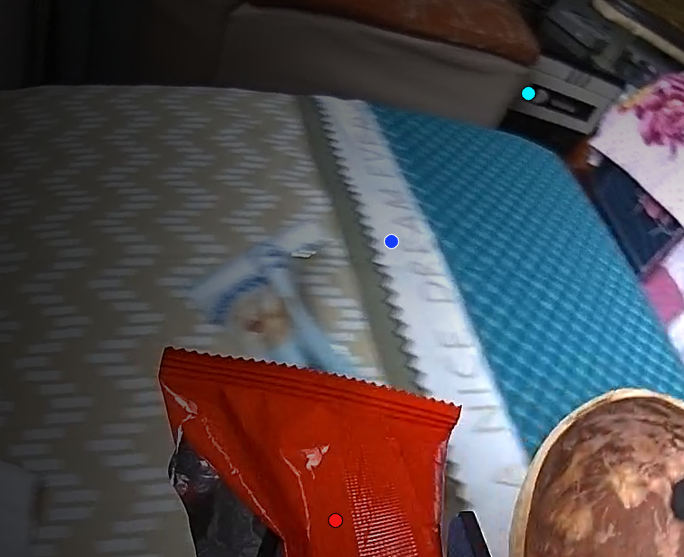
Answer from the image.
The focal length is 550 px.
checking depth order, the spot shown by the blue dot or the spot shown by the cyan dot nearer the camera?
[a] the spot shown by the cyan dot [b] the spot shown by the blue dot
[b] the spot shown by the blue dot

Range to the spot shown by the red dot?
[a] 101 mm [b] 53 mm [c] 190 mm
[a] 101 mm

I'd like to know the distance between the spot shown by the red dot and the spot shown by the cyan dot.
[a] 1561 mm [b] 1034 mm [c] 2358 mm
[a] 1561 mm

